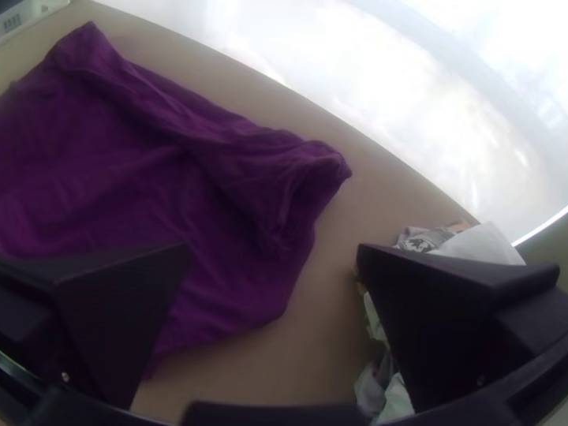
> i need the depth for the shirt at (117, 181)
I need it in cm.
25.3cm
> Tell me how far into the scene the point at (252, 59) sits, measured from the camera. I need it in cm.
66.6cm
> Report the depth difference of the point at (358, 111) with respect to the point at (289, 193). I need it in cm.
35.5cm
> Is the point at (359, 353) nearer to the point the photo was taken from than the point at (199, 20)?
yes
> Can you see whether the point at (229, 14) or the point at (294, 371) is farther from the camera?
the point at (229, 14)
